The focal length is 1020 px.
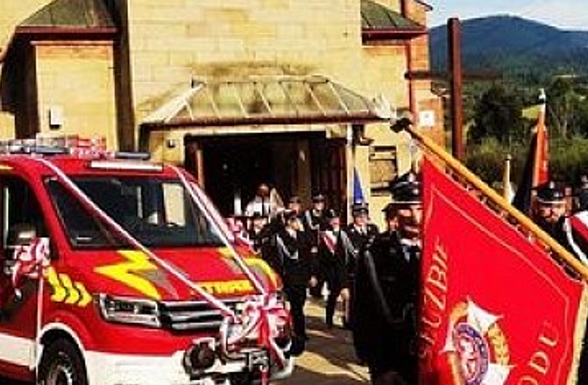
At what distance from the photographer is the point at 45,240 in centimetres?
910

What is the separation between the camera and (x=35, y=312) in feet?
30.0

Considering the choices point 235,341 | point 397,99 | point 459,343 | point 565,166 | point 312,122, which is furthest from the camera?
point 565,166

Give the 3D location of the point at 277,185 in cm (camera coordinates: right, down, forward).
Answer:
(-37, -15, 2386)

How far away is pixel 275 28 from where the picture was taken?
2162 centimetres

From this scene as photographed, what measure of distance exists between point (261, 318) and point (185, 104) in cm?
1171

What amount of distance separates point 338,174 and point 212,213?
1137 cm

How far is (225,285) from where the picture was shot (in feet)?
28.9

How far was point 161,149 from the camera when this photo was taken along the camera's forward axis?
20.3 m

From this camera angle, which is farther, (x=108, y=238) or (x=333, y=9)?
(x=333, y=9)

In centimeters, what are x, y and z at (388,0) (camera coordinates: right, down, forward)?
(256, -514, 2754)

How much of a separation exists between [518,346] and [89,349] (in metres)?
4.83

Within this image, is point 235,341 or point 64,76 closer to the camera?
point 235,341

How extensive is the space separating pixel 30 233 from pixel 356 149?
12.4 m

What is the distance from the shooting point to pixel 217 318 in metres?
8.61

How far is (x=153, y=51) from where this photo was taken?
2094 centimetres

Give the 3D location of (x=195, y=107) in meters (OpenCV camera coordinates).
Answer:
(-1.89, -1.64, 20.01)

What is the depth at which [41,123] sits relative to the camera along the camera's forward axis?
2199 centimetres

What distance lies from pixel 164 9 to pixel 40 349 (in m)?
12.8

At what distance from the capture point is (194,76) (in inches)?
833

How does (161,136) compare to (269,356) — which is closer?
(269,356)

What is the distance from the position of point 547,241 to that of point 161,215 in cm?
569

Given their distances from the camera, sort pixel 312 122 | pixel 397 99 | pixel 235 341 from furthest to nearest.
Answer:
pixel 397 99 → pixel 312 122 → pixel 235 341
